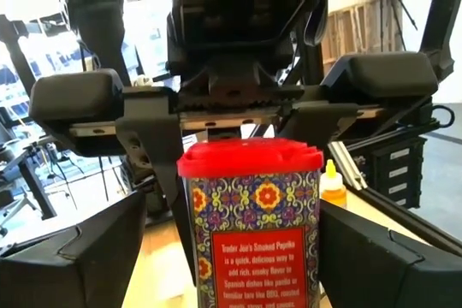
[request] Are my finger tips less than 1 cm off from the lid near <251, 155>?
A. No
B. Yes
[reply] A. No
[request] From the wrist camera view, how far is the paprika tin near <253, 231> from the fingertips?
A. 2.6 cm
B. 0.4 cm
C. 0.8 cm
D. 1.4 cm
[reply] A. 2.6 cm
